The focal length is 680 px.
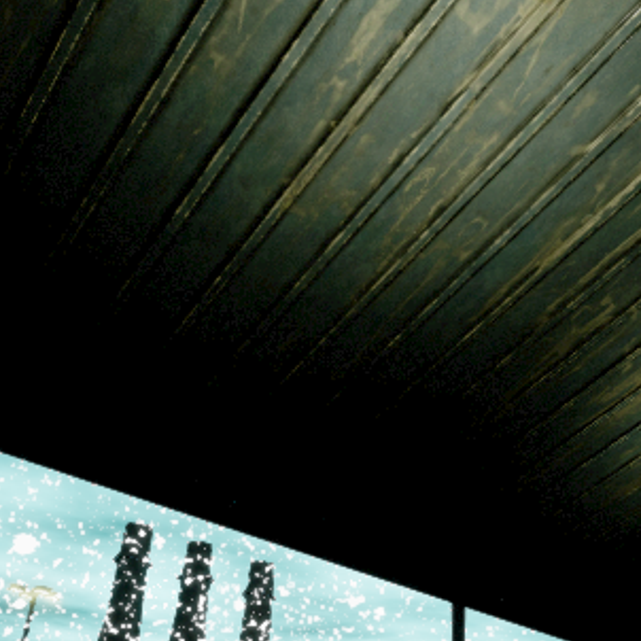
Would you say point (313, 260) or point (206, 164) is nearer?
point (206, 164)

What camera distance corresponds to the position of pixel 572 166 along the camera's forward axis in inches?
187

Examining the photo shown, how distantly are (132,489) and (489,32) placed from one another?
13.8 feet

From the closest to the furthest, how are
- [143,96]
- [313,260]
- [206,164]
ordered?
1. [143,96]
2. [206,164]
3. [313,260]

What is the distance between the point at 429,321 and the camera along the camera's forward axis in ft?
17.3

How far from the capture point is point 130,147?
159 inches

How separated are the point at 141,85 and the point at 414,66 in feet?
4.92

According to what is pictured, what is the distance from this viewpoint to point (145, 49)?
3.78m

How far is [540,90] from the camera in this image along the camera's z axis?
4406 millimetres

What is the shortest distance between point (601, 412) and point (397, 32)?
13.1 feet

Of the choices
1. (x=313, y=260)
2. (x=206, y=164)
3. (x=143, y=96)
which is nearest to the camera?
(x=143, y=96)

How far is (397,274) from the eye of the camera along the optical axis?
195 inches

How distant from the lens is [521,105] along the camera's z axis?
443 centimetres

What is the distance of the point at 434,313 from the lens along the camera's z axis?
5.23m

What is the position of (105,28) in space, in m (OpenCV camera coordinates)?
(-1.08, -1.39, 3.68)

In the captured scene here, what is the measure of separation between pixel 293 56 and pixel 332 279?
143 cm

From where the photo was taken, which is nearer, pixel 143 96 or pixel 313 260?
pixel 143 96

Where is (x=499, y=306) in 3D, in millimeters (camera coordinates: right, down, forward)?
(1336, -50, 5336)

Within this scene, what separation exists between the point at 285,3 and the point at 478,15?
1048 mm

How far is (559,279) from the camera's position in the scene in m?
5.30

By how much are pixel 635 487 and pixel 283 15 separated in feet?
19.6

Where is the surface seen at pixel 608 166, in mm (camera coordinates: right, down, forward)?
(1845, -927, 4822)
